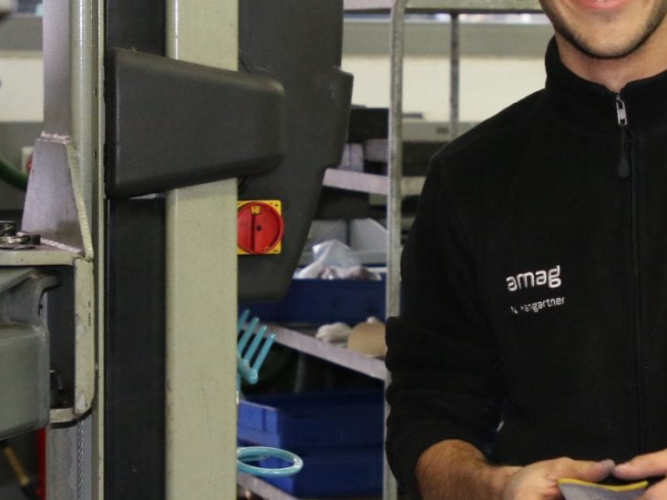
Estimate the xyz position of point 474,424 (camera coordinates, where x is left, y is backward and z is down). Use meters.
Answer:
(-0.15, -1.80, 0.19)

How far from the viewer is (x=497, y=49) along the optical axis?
211 inches

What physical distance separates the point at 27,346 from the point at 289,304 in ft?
9.04

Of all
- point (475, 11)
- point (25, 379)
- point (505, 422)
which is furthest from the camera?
point (475, 11)

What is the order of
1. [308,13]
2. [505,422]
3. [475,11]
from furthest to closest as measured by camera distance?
[475,11]
[505,422]
[308,13]

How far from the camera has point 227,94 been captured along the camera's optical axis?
4.28 ft

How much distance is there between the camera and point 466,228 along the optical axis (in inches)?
69.2

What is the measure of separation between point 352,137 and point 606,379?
2116 millimetres

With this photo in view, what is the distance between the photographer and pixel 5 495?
5.01 metres

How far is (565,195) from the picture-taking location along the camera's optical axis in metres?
1.68

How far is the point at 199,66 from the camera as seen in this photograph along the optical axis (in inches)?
51.2

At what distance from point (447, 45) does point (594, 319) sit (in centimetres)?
374

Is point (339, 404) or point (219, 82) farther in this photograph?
point (339, 404)

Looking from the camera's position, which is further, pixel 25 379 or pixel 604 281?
pixel 604 281

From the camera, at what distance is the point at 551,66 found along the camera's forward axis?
1747 millimetres

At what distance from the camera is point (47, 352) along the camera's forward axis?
1.23 metres

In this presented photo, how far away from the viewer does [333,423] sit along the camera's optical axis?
12.7ft

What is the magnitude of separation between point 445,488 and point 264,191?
43 cm

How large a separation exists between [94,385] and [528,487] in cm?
46

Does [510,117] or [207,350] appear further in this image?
[510,117]

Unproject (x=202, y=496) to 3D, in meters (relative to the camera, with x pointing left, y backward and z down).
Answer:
(0.10, -1.33, 0.19)

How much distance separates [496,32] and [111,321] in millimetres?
4160

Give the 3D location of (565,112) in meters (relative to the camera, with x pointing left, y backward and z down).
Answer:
(-0.23, -1.72, -0.14)
